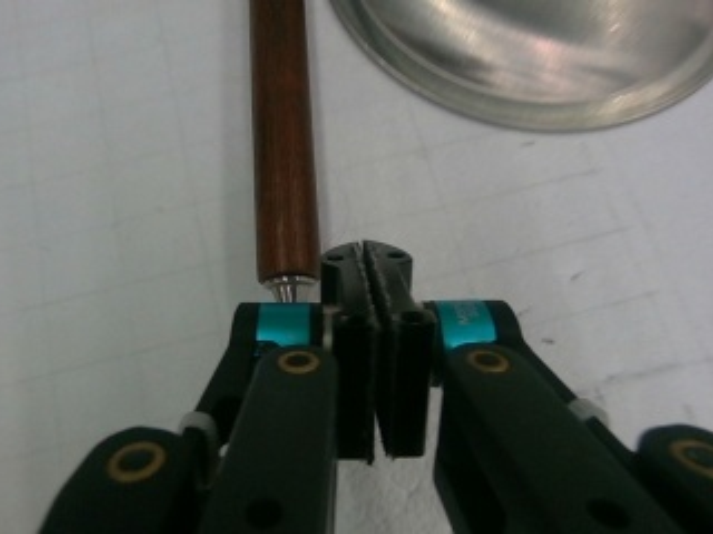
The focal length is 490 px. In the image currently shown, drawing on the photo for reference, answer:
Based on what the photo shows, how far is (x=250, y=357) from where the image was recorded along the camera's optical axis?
77 millimetres

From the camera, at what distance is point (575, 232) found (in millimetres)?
147

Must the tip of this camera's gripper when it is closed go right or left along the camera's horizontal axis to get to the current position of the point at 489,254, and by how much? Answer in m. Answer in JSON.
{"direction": "right", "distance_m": 0.040}

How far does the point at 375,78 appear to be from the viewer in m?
0.16

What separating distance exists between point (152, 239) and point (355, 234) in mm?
60

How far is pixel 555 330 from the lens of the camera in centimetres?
13.9

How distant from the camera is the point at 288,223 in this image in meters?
0.13

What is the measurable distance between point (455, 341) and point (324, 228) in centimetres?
7.3

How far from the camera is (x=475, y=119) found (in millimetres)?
154

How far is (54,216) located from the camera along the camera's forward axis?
0.452 ft

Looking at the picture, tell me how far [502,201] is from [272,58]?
3.16 inches

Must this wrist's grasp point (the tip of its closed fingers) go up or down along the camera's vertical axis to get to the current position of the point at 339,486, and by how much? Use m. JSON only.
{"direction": "down", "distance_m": 0.050}

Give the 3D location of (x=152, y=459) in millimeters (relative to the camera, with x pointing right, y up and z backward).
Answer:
(-23, -22, -53)

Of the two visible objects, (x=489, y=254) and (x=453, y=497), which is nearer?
(x=453, y=497)

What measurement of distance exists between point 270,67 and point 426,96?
0.05m

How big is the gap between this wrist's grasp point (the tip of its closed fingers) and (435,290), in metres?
0.04

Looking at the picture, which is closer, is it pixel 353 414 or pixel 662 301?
pixel 353 414

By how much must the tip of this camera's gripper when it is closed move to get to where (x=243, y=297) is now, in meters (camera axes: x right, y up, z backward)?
(-0.030, -0.002, -0.022)

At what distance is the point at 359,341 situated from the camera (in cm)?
7.4

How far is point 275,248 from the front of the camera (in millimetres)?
126

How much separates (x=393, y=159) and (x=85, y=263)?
97 mm

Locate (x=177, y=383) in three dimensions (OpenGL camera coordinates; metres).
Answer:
(-0.049, -0.032, -0.128)

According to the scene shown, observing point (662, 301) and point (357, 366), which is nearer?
point (357, 366)

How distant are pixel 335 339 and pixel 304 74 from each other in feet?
0.33

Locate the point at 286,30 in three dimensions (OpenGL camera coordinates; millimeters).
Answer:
(-22, 72, -146)
